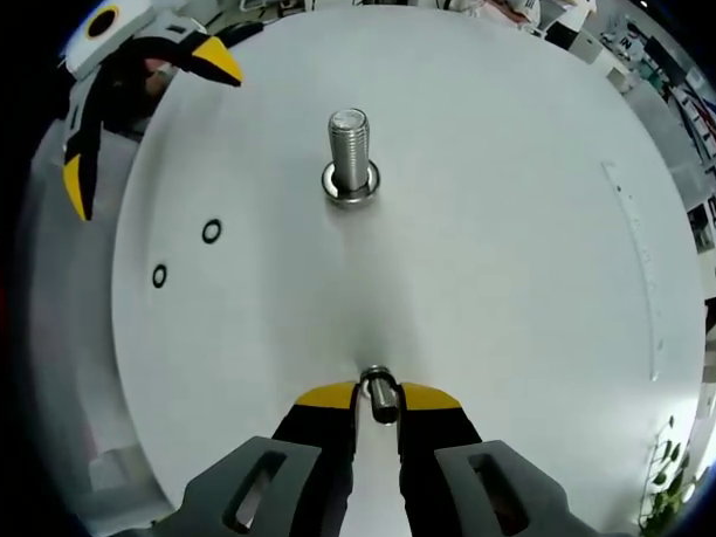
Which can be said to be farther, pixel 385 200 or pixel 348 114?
pixel 385 200

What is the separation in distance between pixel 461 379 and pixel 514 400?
4.7 centimetres

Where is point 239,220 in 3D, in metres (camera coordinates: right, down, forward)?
(-0.084, -0.034, 0.159)

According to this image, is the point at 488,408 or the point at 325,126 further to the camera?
the point at 325,126

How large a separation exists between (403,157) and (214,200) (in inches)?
5.75

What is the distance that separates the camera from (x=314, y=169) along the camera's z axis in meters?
0.17

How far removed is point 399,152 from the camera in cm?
16.8

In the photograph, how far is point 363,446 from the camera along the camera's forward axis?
0.403ft

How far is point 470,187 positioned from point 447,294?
8.1cm

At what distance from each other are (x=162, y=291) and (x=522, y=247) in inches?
10.72

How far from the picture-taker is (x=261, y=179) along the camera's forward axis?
0.545 ft

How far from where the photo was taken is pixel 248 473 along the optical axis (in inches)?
1.69

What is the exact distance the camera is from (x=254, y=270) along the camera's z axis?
150 millimetres

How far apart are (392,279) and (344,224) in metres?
0.05

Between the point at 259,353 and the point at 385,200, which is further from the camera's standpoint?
the point at 385,200

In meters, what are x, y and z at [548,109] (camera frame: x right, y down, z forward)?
(0.233, -0.203, 0.192)

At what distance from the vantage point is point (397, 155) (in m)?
0.17

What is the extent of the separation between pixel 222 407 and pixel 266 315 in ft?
0.24

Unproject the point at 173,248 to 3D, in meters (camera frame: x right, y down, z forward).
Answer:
(-0.145, -0.017, 0.156)

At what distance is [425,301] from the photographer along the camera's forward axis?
5.64 inches

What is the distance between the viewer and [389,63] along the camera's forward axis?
0.20 meters
